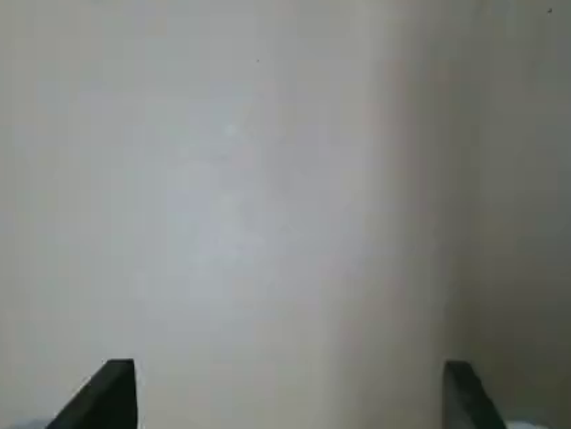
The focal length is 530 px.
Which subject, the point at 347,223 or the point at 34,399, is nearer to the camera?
the point at 347,223

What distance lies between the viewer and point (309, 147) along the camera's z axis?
563 mm

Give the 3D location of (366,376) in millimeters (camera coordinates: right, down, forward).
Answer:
(98, 194, 631)

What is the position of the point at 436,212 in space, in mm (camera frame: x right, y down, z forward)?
(166, -2, 570)

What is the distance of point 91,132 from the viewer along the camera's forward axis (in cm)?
57.8

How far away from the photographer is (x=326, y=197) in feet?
1.889

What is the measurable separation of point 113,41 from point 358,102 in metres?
0.262

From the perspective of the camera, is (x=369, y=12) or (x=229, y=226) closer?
(x=369, y=12)

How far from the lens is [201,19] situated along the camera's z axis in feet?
1.763

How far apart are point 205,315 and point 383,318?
20.7cm

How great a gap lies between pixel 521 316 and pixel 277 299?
283 millimetres

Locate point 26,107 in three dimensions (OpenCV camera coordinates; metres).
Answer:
(-0.277, -0.115, 0.577)

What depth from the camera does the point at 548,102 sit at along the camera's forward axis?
1.737 feet

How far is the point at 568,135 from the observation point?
1.759ft

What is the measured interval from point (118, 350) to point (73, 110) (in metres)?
0.285

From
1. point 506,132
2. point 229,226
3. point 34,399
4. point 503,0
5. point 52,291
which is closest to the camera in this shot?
point 503,0

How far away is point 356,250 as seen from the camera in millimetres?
589

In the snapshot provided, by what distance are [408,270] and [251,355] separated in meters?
0.211

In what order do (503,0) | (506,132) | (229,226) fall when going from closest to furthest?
1. (503,0)
2. (506,132)
3. (229,226)

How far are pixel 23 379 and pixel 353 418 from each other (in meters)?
0.406

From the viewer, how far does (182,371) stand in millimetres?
648

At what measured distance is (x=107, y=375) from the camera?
5.26 inches

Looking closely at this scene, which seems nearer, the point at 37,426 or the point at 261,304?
the point at 261,304
